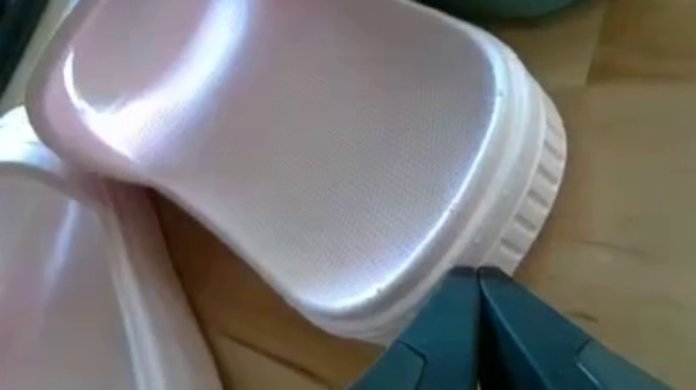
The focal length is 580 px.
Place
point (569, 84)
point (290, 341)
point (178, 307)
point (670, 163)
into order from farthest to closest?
1. point (178, 307)
2. point (290, 341)
3. point (569, 84)
4. point (670, 163)

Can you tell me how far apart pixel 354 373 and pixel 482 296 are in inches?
2.67

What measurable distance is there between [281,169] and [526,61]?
71 millimetres

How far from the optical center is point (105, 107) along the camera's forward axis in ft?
0.684

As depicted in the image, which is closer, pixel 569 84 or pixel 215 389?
pixel 569 84

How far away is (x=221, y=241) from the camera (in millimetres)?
209

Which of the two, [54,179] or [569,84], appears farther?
[54,179]

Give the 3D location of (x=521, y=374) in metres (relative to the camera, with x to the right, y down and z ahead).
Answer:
(0.022, 0.023, 0.070)

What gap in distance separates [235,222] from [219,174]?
18mm

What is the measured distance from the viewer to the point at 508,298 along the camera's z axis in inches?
3.43

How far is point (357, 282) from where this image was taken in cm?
13.2

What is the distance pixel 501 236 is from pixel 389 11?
6.6cm

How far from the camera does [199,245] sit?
21.7 cm

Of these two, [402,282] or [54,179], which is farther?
[54,179]

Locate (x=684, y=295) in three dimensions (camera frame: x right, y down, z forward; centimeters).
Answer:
(6.2, 1.9, 9.9)

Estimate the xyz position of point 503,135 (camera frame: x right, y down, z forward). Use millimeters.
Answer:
(32, -12, 115)

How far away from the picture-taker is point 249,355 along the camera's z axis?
177mm

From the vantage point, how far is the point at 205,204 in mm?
172

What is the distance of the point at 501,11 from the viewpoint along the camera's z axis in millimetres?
147

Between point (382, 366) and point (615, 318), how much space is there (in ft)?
0.202

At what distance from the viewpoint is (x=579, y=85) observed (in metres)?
0.130

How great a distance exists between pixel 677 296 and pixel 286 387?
4.13 inches

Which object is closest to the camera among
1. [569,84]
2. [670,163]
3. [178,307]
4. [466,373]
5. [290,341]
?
[466,373]
